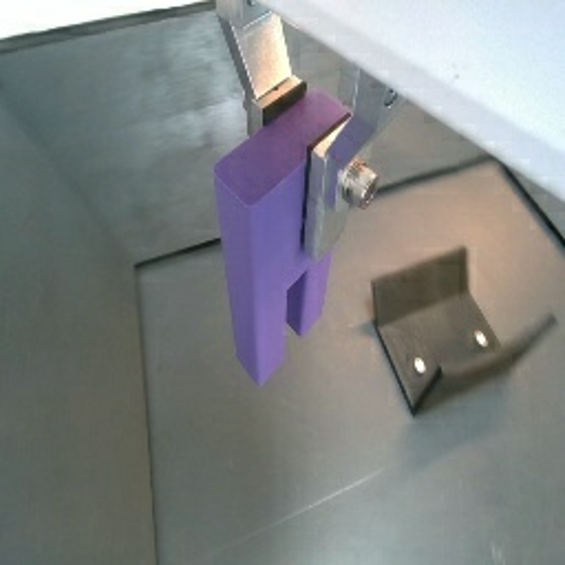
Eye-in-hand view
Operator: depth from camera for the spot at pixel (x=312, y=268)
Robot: 18.3 cm
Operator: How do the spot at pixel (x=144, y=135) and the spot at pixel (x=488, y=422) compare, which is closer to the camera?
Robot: the spot at pixel (x=488, y=422)
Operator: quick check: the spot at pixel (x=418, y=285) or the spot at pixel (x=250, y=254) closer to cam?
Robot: the spot at pixel (x=250, y=254)
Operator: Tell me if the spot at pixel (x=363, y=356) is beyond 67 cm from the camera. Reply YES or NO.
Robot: NO
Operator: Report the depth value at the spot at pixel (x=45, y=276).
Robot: 31.2 cm
